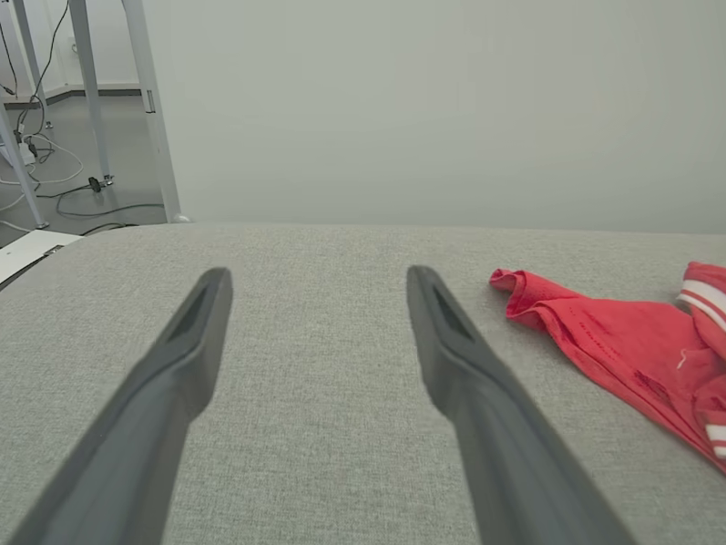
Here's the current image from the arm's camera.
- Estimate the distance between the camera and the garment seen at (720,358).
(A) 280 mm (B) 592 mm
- (A) 280 mm
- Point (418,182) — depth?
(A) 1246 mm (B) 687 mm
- (B) 687 mm
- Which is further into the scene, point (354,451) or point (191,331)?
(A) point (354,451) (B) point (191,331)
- (A) point (354,451)
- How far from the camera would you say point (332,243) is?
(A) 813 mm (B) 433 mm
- (B) 433 mm
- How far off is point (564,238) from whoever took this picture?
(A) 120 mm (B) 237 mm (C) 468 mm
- (C) 468 mm
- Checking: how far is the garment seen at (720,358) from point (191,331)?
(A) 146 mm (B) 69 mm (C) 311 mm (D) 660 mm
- (C) 311 mm
